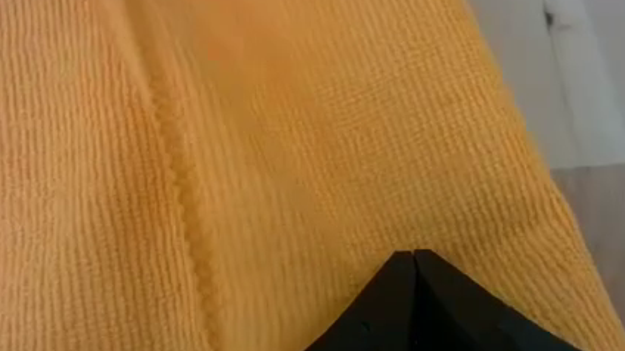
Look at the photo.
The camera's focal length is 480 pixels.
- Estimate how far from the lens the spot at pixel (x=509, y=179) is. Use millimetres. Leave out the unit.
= 107
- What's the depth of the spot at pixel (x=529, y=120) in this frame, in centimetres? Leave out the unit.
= 12.3
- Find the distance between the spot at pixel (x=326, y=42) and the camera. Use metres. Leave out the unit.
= 0.128
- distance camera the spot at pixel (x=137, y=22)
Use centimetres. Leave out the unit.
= 13.5
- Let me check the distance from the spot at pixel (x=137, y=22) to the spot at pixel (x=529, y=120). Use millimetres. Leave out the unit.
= 109
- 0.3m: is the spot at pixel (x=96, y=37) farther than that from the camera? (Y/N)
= N
